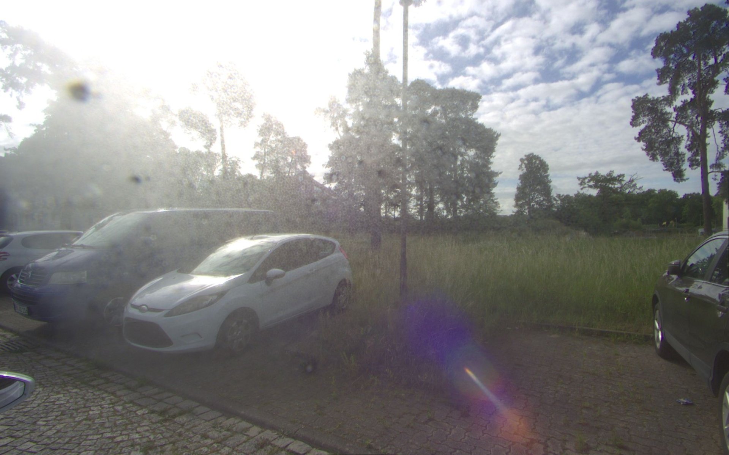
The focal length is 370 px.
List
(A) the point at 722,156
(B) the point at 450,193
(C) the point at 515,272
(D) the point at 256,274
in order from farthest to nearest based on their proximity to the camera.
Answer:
(B) the point at 450,193 → (A) the point at 722,156 → (C) the point at 515,272 → (D) the point at 256,274

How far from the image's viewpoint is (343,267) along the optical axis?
691 cm

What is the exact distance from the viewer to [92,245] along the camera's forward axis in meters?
5.99

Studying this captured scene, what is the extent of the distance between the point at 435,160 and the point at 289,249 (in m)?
51.8

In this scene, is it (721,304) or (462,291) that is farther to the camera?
(462,291)

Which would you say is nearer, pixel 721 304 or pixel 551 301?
pixel 721 304

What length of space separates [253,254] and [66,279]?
107 inches

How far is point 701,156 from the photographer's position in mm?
33907

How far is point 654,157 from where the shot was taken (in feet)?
123

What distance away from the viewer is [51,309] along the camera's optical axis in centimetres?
527

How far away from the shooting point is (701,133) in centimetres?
3559

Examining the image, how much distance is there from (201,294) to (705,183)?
4392 cm

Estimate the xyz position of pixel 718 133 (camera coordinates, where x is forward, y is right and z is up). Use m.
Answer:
(34.20, 32.46, 8.90)

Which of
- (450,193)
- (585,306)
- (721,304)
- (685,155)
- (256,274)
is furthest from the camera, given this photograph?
(450,193)

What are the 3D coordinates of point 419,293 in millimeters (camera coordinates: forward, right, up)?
(5015, 734, -765)

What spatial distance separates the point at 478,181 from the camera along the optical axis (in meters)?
45.8

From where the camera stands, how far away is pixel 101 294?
5.62 m

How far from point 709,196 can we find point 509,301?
39.0 meters

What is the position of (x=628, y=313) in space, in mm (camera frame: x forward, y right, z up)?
(5947, 4212, -1214)

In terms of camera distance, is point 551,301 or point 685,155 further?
point 685,155

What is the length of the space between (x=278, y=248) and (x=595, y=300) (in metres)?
5.43

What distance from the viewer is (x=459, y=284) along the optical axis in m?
5.31

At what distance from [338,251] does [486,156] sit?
4475 cm
